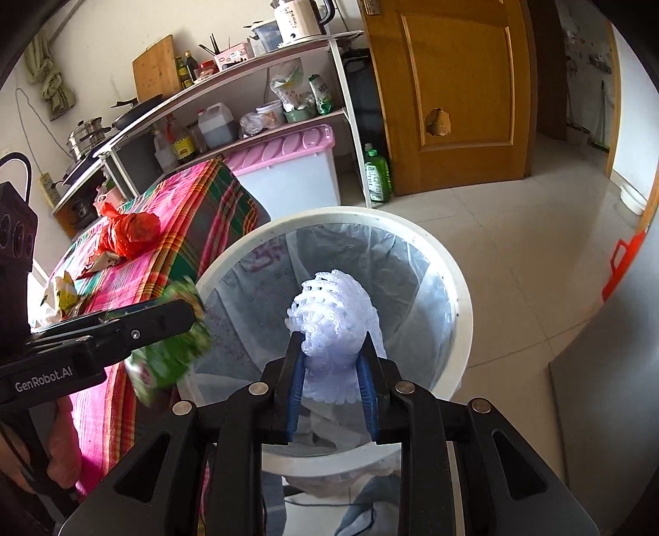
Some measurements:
Q: At what distance from the camera does the surface at [253, 104] appear? A rough figure will do. Tell me briefly.
A: About 102 centimetres from the camera.
Q: How much farther from the viewer is the surface at [456, 271] than the surface at [342, 346]? A rough figure will do. Tell me briefly.
A: About 7 centimetres.
Q: How far off is the surface at [531, 264] from whoever took this picture? A rough figure will do. Tell me briefly.
A: About 67 centimetres.
Q: Based on this photo, what's the distance between the surface at [252, 78] and the surface at [415, 177]? A rough figure will do. Tell me briefly.
A: Somewhere around 93 centimetres.
Q: Find the depth of the surface at [343, 81]. A rough figure will do. Tell me briefly.
A: That's 65 centimetres.
Q: Give the depth of the surface at [252, 78] relative to the camera. A rough figure will do. Tell me briefly.
A: The depth is 92 centimetres.
Q: Give me the depth of the surface at [415, 177]. A rough figure will do. Tell me briefly.
A: I'd say 100 centimetres.
